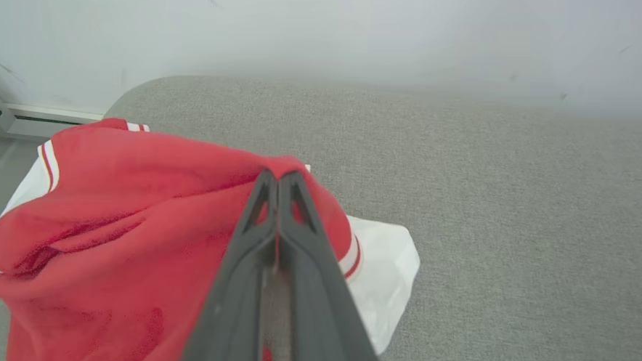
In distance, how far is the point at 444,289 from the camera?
257 mm

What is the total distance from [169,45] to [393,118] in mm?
378

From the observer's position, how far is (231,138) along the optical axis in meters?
0.331

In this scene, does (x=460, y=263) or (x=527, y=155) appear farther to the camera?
(x=527, y=155)

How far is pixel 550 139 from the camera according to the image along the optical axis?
34.6 cm

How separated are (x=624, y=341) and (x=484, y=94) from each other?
36.9 centimetres

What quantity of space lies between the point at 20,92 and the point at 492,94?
34.76 inches

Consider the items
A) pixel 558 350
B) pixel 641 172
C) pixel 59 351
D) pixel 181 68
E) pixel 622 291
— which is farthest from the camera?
pixel 181 68

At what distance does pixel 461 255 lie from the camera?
0.271 metres

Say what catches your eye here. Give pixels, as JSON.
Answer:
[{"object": "garment", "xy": [115, 232]}]

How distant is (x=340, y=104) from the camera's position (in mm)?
365

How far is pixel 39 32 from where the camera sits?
0.515 meters

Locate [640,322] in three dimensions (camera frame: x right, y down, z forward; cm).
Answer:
(20.3, 9.1, 25.4)

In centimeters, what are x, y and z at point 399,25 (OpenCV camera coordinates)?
(10.0, -20.0, 45.5)

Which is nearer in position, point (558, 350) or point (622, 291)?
point (558, 350)

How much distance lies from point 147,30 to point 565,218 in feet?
1.822

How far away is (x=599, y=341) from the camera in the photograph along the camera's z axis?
24.7 cm

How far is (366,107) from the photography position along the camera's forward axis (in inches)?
14.24
